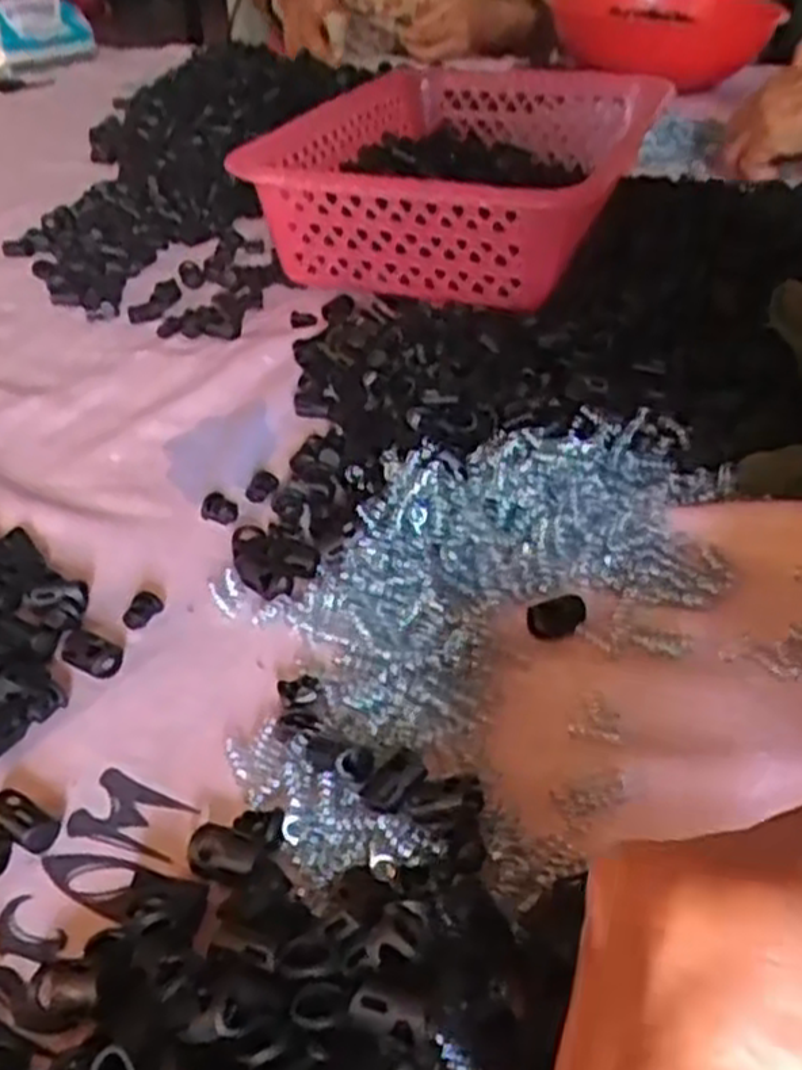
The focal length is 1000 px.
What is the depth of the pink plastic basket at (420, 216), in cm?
68.1
